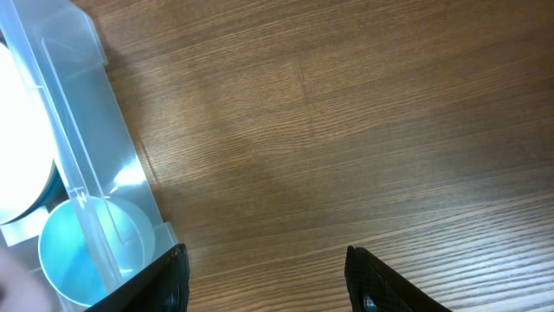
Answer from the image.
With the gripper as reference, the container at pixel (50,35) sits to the left.
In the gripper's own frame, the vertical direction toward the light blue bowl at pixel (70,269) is down.
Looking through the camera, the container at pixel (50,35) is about 246 millimeters away.
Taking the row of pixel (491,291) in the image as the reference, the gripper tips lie above it.
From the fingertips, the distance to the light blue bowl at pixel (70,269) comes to 312 millimeters.
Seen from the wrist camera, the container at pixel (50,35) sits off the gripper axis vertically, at 65 millimeters up.
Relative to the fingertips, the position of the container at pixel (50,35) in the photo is higher.
